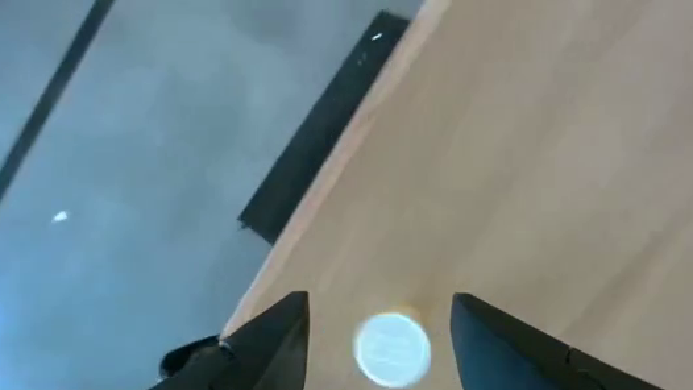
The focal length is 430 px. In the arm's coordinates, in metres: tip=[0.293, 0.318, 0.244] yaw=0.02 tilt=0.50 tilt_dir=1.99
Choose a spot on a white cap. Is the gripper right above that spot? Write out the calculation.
White cap: pixel (391, 347)
Going straight down, the gripper lands at: (415, 299)
Gap right in the image ≈ -0.004 m
Gap up in the image ≈ -0.015 m
Image right, in the arm's axes = (cos(yaw), sin(yaw)) = (cos(0.02), sin(0.02)) = (1.000, 0.020)
Image up, in the arm's axes = (-sin(yaw), cos(yaw)) = (-0.020, 1.000)
Move = gap right × image right + gap up × image up = -0.004 × (1.000, 0.020) + (-0.015) × (-0.020, 1.000) = (-0.004, -0.015) m
Goal = tip + move = (0.293, 0.318) + (-0.004, -0.015) = (0.289, 0.303) m
Length of the move = √((-0.004)² + (-0.015)²) = 0.016 m
Lined up (within 0.02 m)? 0.016 < 0.02, so yes
